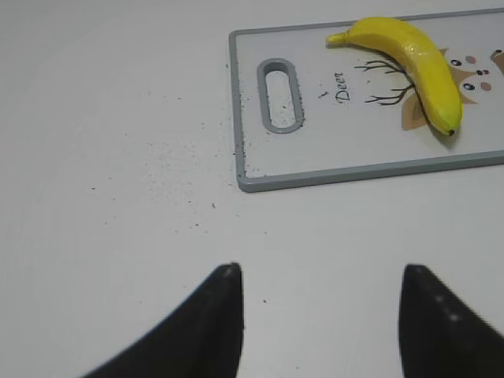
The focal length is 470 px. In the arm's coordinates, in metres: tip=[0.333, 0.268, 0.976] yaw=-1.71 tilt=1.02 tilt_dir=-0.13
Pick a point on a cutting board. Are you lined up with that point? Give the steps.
Cutting board: pixel (324, 114)
Spot straight below the gripper: below the image
Gap right in the image ≈ 0.004 m
Gap up in the image ≈ 0.281 m
Image right, in the arm's axes = (cos(yaw), sin(yaw)) = (cos(-1.71), sin(-1.71)) = (-0.139, -0.990)
Image up, in the arm's axes = (-sin(yaw), cos(yaw)) = (0.990, -0.139)
Move = gap right · image right + gap up · image up = 0.004 · (-0.139, -0.990) + 0.281 · (0.990, -0.139) = (0.278, -0.043) m
New position = tip + move = (0.333, 0.268) + (0.278, -0.043) = (0.611, 0.225) m
Length of the move = √(0.278² + (-0.043)²) = 0.281 m
Lined up (within 0.02 m)? 0.281 ≥ 0.02, so no
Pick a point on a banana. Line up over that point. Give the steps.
Banana: pixel (393, 37)
Spot straight below the gripper: below the image
Gap right in the image ≈ 0.074 m
Gap up in the image ≈ 0.361 m
Image right, in the arm's axes = (cos(yaw), sin(yaw)) = (cos(-1.71), sin(-1.71)) = (-0.139, -0.990)
Image up, in the arm's axes = (-sin(yaw), cos(yaw)) = (0.990, -0.139)
Move = gap right · image right + gap up · image up = 0.074 · (-0.139, -0.990) + 0.361 · (0.990, -0.139) = (0.347, -0.123) m
New position = tip + move = (0.333, 0.268) + (0.347, -0.123) = (0.680, 0.145) m
Length of the move = √(0.347² + (-0.123)²) = 0.368 m
Lined up before moving (within 0.02 m)? 0.368 ≥ 0.02, so no
